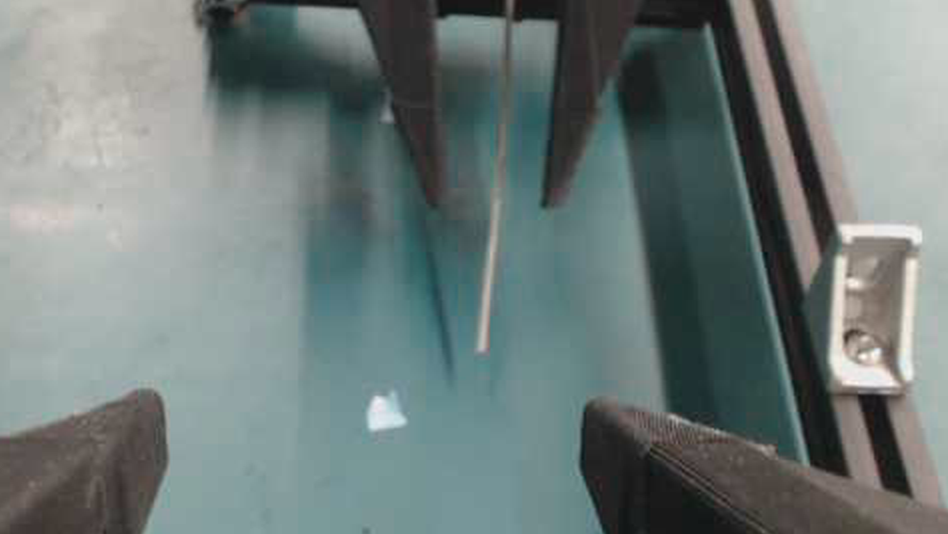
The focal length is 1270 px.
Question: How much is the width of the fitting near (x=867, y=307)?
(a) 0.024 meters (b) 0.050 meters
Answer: (a) 0.024 meters

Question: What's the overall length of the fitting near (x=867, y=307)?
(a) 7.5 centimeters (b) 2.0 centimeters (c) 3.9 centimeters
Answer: (c) 3.9 centimeters

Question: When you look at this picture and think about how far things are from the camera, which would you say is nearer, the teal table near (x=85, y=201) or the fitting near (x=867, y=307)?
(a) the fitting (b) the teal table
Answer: (a) the fitting

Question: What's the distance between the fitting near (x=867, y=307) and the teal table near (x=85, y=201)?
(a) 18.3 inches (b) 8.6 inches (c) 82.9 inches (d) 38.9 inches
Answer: (b) 8.6 inches

